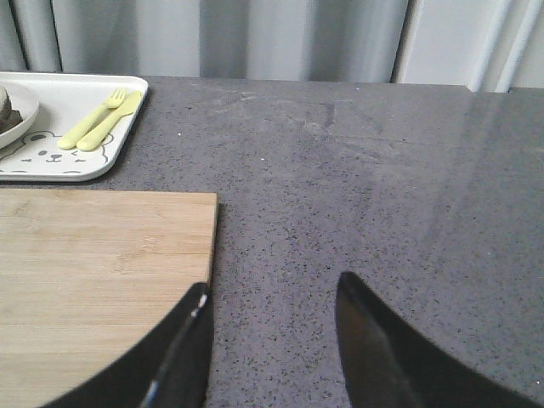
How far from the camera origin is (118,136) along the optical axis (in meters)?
0.514

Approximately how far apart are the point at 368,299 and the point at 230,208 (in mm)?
332

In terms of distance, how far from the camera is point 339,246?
1.260 feet

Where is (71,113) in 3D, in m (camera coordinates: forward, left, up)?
(0.560, 0.262, 0.107)

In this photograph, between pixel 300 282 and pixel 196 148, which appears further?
pixel 196 148

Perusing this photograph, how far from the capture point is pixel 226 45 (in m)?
0.684

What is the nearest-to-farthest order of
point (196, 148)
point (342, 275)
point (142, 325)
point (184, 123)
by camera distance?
point (342, 275)
point (142, 325)
point (196, 148)
point (184, 123)

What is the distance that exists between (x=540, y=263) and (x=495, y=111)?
1.078 feet

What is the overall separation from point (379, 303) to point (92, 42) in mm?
719

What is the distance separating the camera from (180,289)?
0.315 metres

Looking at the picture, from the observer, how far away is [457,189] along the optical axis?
1.524ft

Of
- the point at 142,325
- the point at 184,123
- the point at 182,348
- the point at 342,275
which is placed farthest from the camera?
the point at 184,123

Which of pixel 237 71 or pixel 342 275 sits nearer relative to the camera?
pixel 342 275

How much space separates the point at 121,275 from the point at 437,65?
1.958 ft

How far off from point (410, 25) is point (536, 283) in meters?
0.452

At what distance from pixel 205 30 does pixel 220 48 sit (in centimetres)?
3.7

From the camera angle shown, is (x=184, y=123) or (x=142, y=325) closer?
(x=142, y=325)

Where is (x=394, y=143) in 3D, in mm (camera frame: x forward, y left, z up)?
(543, -162, 66)

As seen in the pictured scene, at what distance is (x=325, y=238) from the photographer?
39.1 cm

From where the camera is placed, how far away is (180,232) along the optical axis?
364 mm

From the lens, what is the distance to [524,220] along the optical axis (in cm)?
42.6

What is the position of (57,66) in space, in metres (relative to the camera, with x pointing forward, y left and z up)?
(0.685, 0.344, 0.207)

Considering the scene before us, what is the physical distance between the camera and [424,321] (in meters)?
0.322
